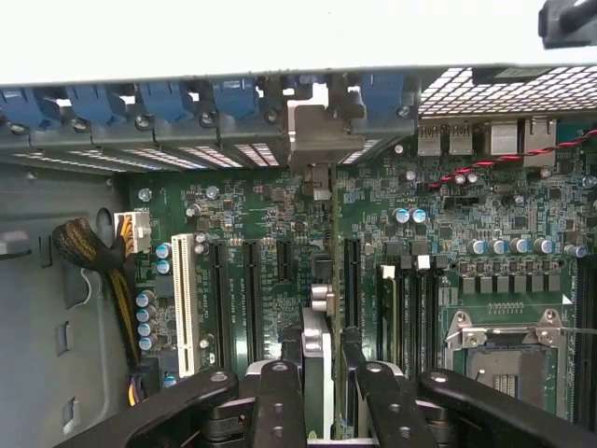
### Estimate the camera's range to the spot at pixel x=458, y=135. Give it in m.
Looks like 0.20 m.

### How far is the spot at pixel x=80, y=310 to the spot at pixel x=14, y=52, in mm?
Estimated: 147 mm.

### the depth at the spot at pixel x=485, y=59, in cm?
It's about 7 cm away.

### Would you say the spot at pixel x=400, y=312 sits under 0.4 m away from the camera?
Yes.

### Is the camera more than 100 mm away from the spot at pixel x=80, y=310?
Yes.

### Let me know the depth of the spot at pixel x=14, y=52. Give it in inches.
Looks like 3 in.

